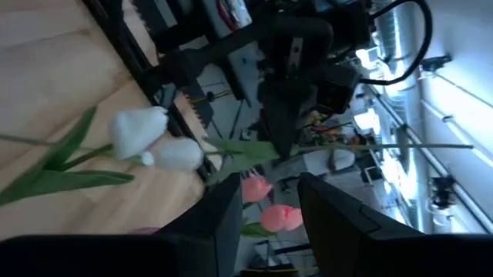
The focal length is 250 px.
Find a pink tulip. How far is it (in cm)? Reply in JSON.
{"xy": [257, 188], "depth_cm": 34.4}
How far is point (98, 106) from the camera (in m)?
0.501
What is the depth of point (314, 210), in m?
0.086
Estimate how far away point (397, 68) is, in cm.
443.4
